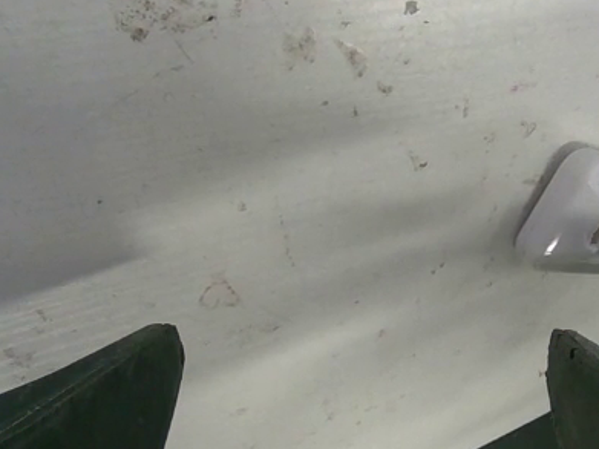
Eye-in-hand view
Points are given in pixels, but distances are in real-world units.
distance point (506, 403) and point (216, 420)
It's about 162 millimetres.
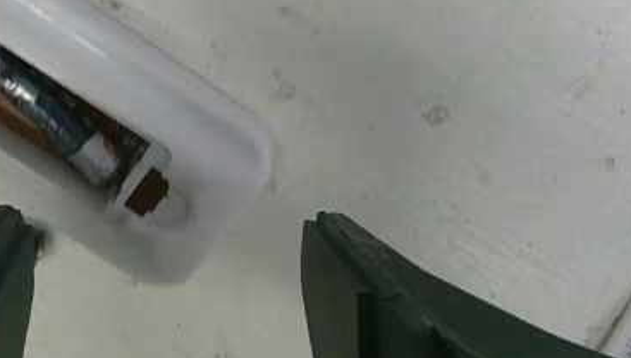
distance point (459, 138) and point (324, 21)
It's about 44 millimetres.
